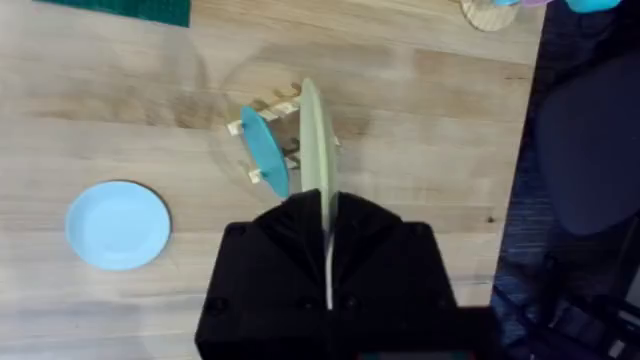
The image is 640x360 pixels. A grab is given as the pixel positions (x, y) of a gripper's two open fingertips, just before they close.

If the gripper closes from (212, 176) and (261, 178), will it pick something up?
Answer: No

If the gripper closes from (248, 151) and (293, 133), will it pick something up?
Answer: Yes

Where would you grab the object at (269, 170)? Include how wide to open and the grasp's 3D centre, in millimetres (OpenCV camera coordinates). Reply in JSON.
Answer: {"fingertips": [[252, 162], [296, 141]], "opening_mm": 53, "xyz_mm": [-54, -25, 397]}

